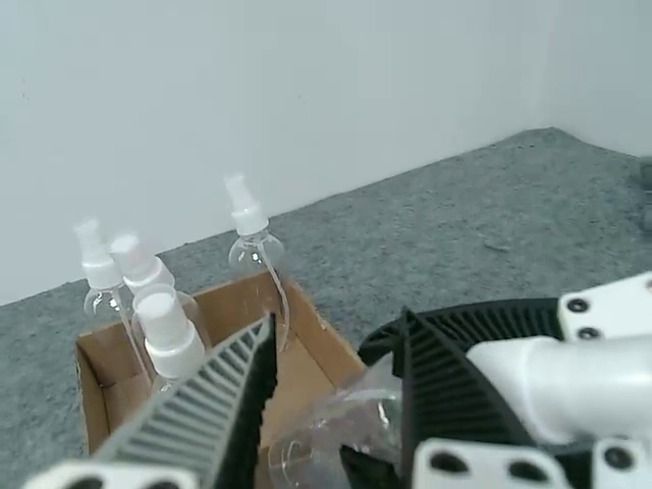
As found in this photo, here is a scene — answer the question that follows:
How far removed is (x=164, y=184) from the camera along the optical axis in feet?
1.917

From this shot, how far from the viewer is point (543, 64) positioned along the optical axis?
78.3 centimetres

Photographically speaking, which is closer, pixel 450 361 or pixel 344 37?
pixel 450 361

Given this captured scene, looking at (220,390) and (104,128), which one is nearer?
(220,390)

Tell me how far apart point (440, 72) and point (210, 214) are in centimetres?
40.5

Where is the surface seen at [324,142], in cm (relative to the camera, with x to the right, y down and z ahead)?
(0.2, -15.5, 66.4)

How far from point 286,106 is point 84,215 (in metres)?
0.287

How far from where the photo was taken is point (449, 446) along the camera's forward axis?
0.074m

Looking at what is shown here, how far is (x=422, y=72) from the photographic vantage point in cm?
68.6

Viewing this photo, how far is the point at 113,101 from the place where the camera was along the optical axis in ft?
1.674

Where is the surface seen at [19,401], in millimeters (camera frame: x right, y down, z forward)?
(-282, 142, 427)

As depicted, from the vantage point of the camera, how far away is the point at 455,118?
75.6cm

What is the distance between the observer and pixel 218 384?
0.099 m

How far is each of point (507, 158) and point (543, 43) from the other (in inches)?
8.56

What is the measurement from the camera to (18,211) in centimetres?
51.8

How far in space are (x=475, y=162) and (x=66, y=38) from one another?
1.838ft

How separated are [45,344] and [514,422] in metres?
0.516

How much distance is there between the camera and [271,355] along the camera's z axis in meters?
0.122

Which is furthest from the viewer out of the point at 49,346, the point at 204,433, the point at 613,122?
the point at 613,122

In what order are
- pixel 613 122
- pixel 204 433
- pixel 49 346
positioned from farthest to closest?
pixel 613 122
pixel 49 346
pixel 204 433

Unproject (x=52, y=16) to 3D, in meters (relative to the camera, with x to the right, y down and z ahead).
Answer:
(-0.264, -0.227, 0.448)

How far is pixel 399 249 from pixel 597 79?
44.5cm
